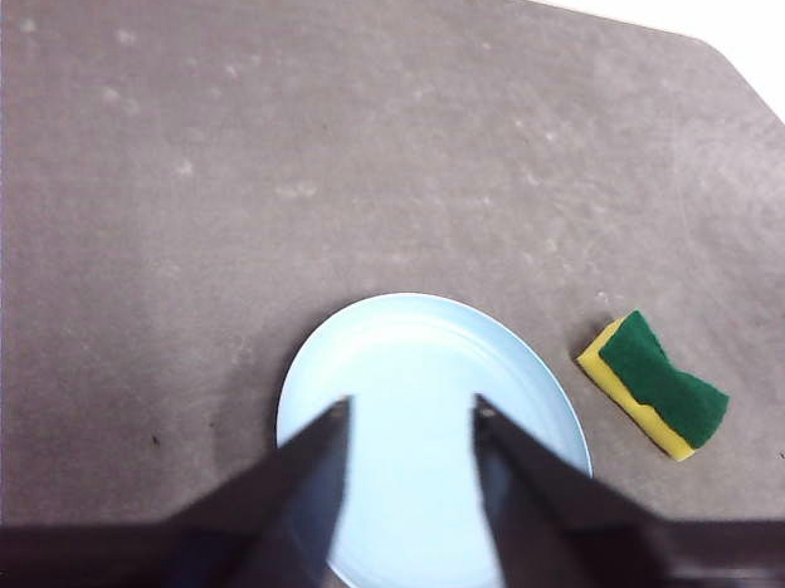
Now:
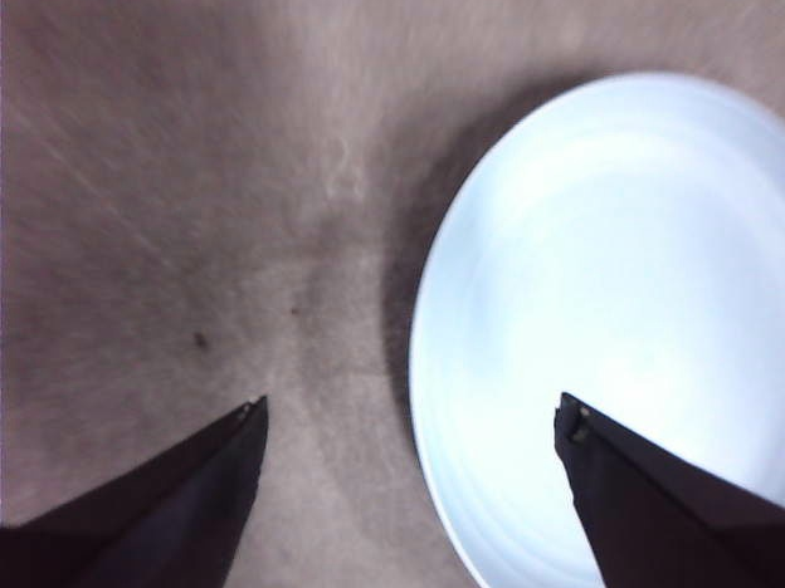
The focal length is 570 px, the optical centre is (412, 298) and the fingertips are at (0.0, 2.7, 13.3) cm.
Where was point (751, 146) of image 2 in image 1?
[478, 328]
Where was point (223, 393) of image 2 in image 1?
[168, 469]
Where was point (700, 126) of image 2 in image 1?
[445, 318]
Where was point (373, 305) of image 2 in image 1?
[259, 420]
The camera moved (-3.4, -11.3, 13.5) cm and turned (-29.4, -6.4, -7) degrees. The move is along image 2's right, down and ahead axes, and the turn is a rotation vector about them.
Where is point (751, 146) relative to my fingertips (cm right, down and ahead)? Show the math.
Same point in image 1: (478, 328)
Lens distortion: small
Corrected for the turn = (478, 328) rotated by (29.4, 6.4, 7) degrees = (571, 27)
Shift in x = 571 − 751 = -180 px
Pixels from centre = 571 − 412 = 159 px
Depth = (focal length × move right − pixels from centre × move ahead) ÷ shift = (570 × (-3.4) − 159 × 13.5) ÷ (-180) = (-1938 − 2146.5) ÷ (-180) = -4084.5 ÷ (-180) = 22.7 cm
Right of the camera = (x − centre x) × depth ÷ focal length = (751 − 412) × 22.7 ÷ 570 = 13.5 cm
Down from the camera = (y − centre y) × depth ÷ focal length = (146 − 298) × 22.7 ÷ 570 = -6.1 cm
From the fingertips = (right, down, depth) − fingertips = (13.5, -6.1, 22.7) − (0.0, 2.7, 13.3) = (13.5, -8.8, 9.4) cm
Would the fingertips close on that exact spot? no
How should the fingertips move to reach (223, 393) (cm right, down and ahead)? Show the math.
Same point in image 1: (168, 469)
Lens distortion: small
Corrected for the turn = (168, 469) rotated by (29.4, 6.4, 7) degrees = (242, 143)
Shift in y = 143 − 393 = -250 px
Pixels from centre = 143 − 298 = -155 px
Depth = (focal length × move down − pixels from centre × move ahead) ÷ shift = (570 × (-11.3) − (-155) × 13.5) ÷ (-250) = (-6441 − (-2092.5)) ÷ (-250) = -4348.5 ÷ (-250) = 17.4 cm
Right of the camera = (x − centre x) × depth ÷ focal length = (223 − 412) × 17.4 ÷ 570 = -5.8 cm
Down from the camera = (y − centre y) × depth ÷ focal length = (393 − 298) × 17.4 ÷ 570 = 2.9 cm
From the fingertips = (right, down, depth) − fingertips = (-5.8, 2.9, 17.4) − (0.0, 2.7, 13.3) = (-5.8, 0.2, 4.1) cm
Would the fingertips close on that exact spot? no
